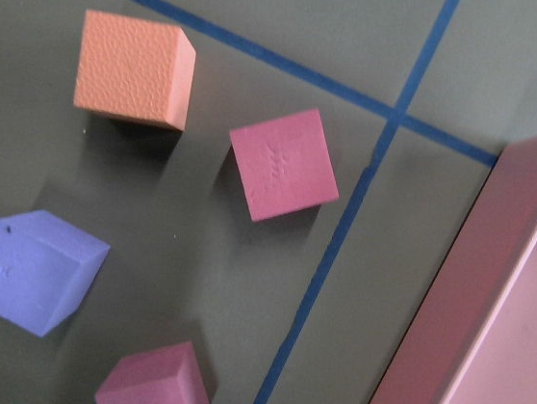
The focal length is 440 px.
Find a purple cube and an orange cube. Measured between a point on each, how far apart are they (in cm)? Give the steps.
Purple cube: pixel (38, 263), depth ~ 29.1 cm
Orange cube: pixel (135, 74), depth ~ 27.8 cm
Offset across the image ~ 13.7 cm
Depth offset = 29.1 - 27.8 = 1.3 cm
Total distance = sqrt(offset across the image**2 + depth offset**2) = sqrt(13.7**2 + 1.3**2) = 13.8 cm
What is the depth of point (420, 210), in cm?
35.3
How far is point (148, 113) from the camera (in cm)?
28.1
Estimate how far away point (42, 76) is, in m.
0.334
